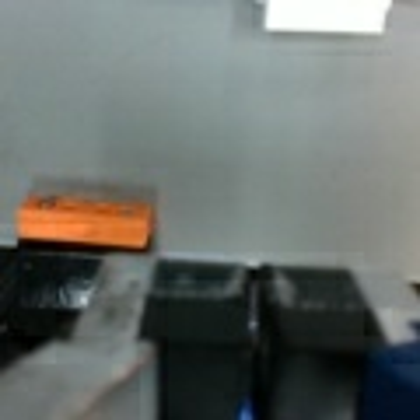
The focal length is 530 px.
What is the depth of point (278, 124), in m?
0.229
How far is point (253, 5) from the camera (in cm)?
21.1
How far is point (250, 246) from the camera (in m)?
0.255
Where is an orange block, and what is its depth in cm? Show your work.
Pixel: (57, 218)
Opposite edges: (18, 215), (151, 227)
Apparent size = √((151 − 18)² + (227 − 215)²) = 134 px
True size ≈ 5.8 cm
Distance = focal length × true size ÷ apparent size = 530 × 5.8 ÷ 134 = 22.9 cm
